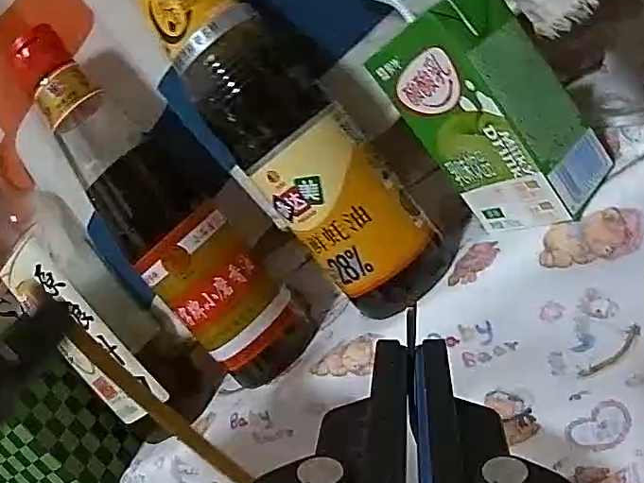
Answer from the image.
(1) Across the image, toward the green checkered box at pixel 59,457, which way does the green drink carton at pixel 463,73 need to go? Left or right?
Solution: Left.
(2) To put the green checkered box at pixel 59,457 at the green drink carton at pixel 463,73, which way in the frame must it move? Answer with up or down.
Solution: Up.
